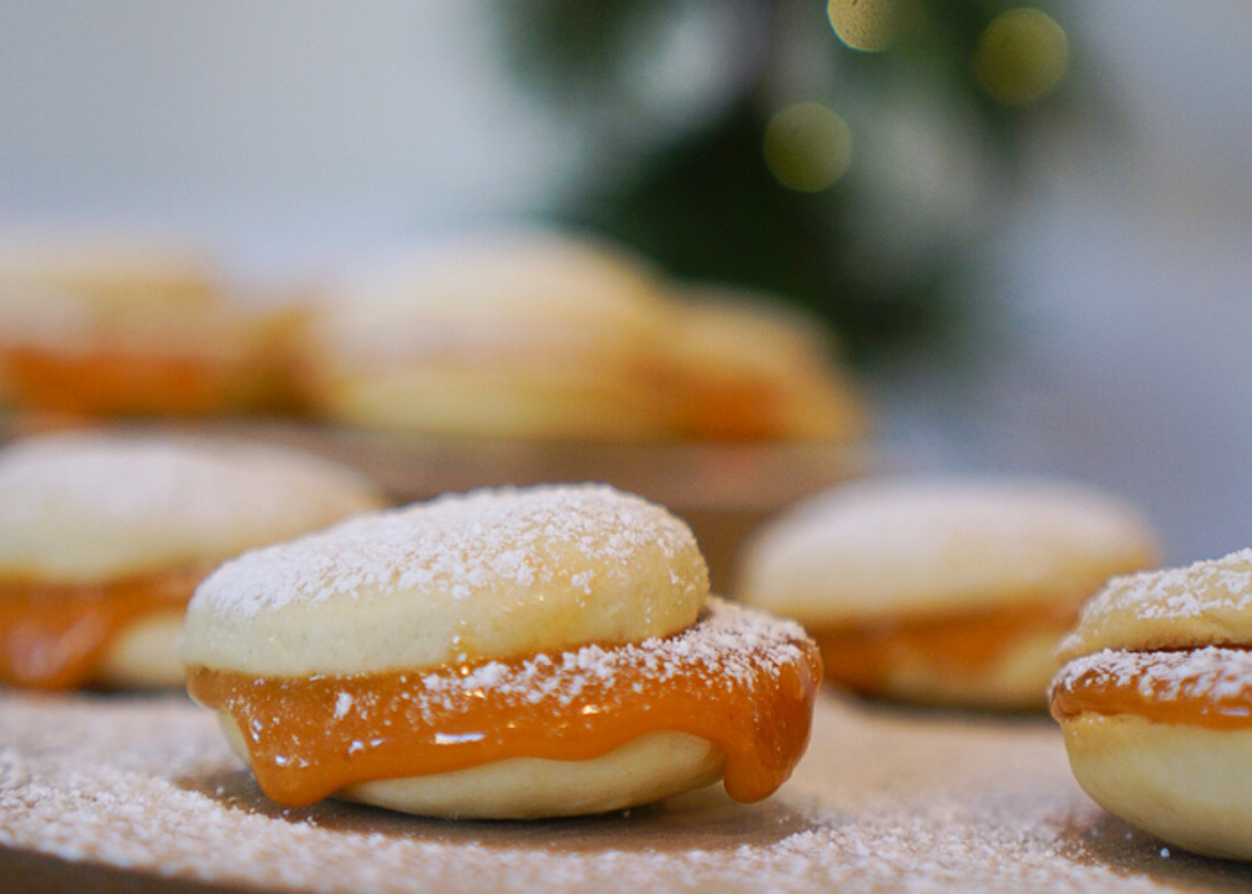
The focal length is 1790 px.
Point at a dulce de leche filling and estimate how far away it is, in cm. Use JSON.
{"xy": [532, 710], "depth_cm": 16.8}
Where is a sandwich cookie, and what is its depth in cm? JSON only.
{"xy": [498, 658], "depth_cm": 17.2}
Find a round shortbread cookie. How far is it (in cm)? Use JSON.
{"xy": [453, 585], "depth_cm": 17.3}
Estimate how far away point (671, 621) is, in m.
0.18
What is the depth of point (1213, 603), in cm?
16.7
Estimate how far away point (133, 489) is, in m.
0.24
